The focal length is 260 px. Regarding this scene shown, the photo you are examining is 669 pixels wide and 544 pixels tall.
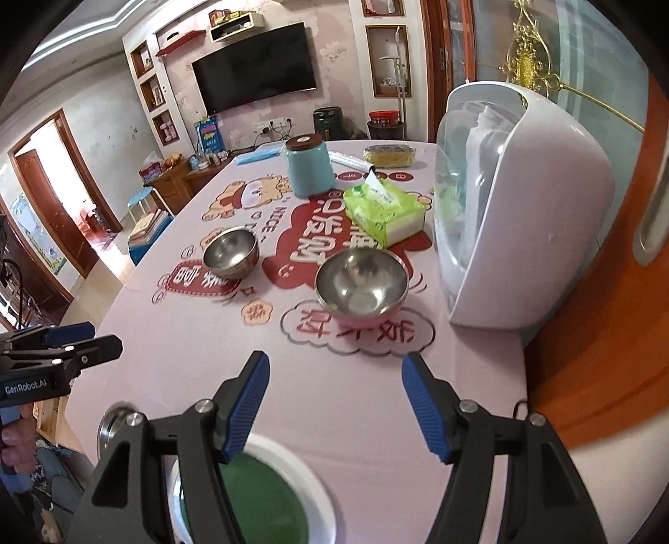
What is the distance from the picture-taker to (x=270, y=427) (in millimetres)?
274

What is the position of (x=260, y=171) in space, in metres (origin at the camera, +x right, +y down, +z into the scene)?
(-0.244, -0.380, 0.747)

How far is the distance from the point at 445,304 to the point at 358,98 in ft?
6.391

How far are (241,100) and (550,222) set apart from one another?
7.871 feet

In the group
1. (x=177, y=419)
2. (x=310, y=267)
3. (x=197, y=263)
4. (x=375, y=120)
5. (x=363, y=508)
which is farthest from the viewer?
(x=375, y=120)

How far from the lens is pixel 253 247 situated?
1.386 feet

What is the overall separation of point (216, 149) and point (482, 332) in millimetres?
2592

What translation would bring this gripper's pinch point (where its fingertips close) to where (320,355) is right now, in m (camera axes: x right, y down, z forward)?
(-0.021, 0.051, 0.201)

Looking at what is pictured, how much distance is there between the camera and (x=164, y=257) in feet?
1.764

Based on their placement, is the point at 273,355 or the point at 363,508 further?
the point at 273,355

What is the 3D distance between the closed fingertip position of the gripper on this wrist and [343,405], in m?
0.185

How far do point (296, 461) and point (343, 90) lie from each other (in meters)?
2.184

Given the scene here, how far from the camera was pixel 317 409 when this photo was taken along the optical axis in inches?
11.18

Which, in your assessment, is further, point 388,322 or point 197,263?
point 197,263

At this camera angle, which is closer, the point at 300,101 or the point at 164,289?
the point at 164,289

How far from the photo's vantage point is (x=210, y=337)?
1.219 ft

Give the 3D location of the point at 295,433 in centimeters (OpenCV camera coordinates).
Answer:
(-4.7, 17.2, 26.7)

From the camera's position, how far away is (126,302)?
1.513ft

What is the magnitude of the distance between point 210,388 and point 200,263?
0.948 feet

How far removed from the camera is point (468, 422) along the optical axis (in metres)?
0.065

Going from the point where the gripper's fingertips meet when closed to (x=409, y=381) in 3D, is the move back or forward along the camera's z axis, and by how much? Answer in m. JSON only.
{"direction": "back", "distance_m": 0.023}

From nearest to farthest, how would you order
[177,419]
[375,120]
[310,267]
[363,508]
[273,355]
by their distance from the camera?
[177,419] → [363,508] → [273,355] → [310,267] → [375,120]

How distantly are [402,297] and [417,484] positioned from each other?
0.220 m

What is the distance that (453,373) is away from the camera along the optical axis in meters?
0.285

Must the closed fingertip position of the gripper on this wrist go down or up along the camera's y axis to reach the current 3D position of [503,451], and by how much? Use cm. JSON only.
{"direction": "down", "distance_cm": 1.8}

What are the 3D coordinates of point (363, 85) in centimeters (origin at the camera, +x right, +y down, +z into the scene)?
(20.4, -148.7, 144.4)

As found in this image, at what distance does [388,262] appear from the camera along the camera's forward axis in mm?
335
